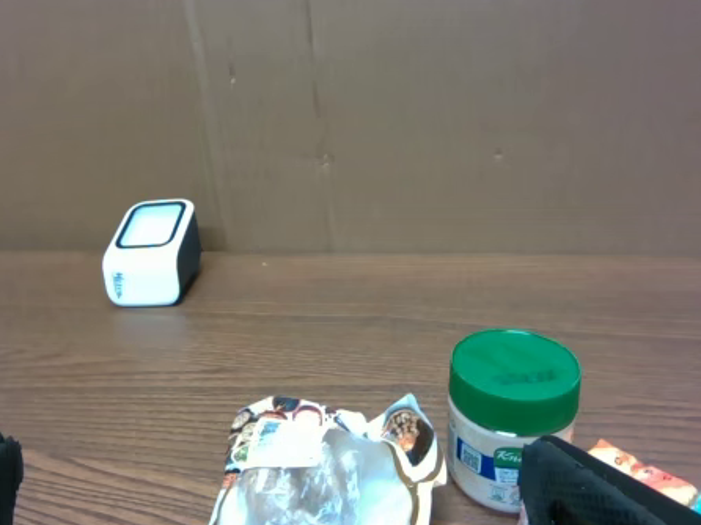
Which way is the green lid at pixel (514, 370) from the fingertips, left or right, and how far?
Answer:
12.3 centimeters right, approximately.
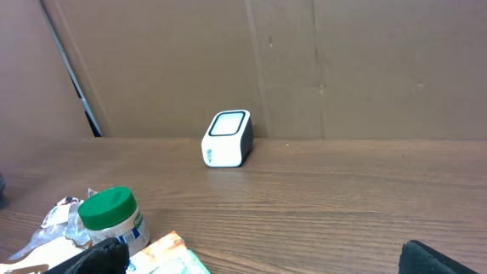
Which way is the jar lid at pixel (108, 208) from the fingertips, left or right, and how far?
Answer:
20.4 centimeters left, approximately.
